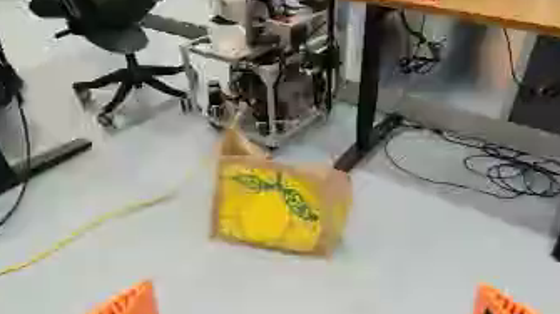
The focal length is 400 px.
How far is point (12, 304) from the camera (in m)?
1.18
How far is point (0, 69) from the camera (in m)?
2.17
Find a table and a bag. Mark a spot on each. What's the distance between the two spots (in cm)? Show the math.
Table: at (544, 5), depth ~ 110.6 cm
Bag: at (278, 209), depth ~ 128.7 cm
Difference across the image ~ 94.4 cm
Depth difference = 128.7 - 110.6 = 18.1 cm
Total distance = sqrt(difference across the image**2 + depth difference**2) = sqrt(94.4**2 + 18.1**2) = 96.1 cm
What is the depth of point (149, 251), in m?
1.35
